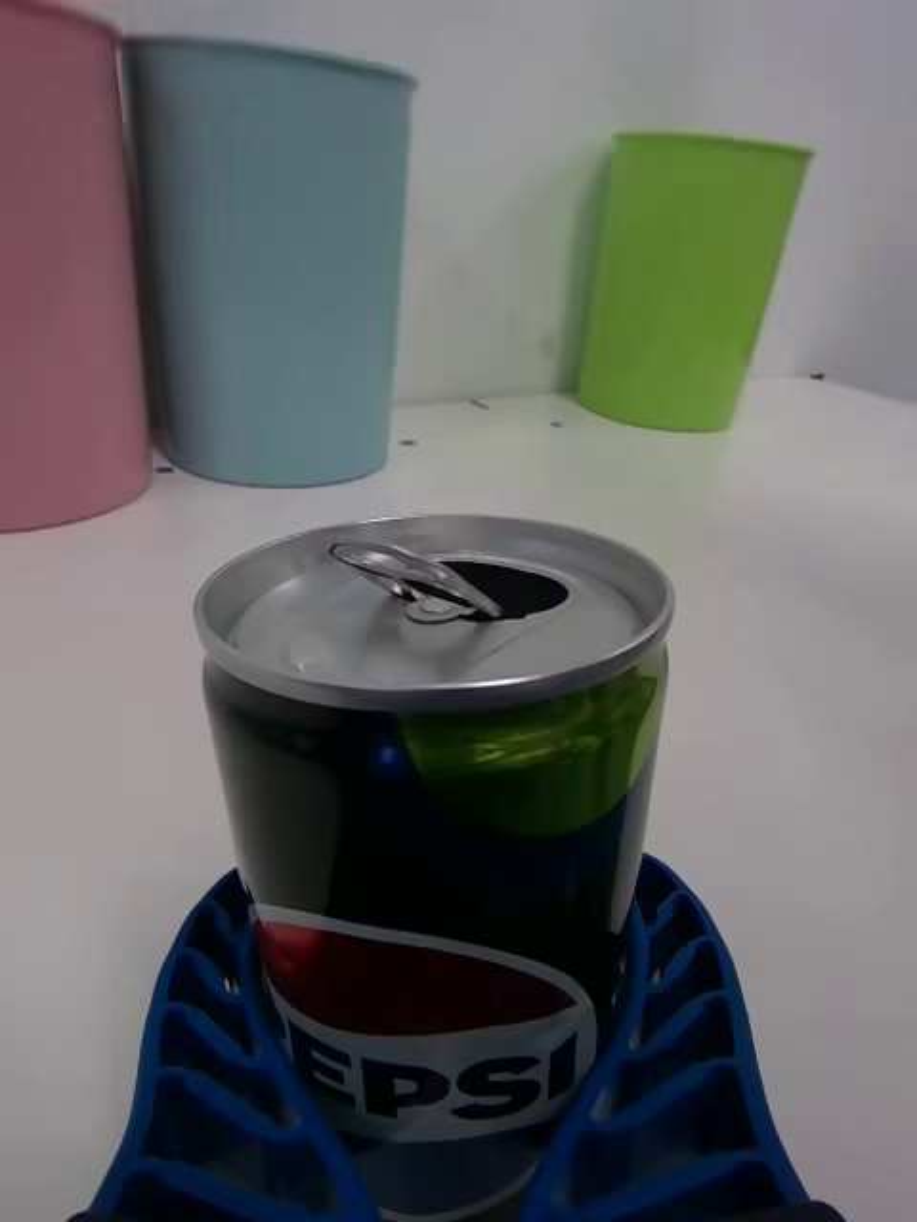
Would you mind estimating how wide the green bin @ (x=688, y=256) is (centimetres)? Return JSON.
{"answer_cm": 14.7}
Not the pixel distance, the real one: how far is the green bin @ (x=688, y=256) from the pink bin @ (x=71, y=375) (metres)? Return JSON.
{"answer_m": 0.474}
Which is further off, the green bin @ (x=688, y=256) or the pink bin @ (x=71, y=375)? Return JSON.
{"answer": "green bin"}
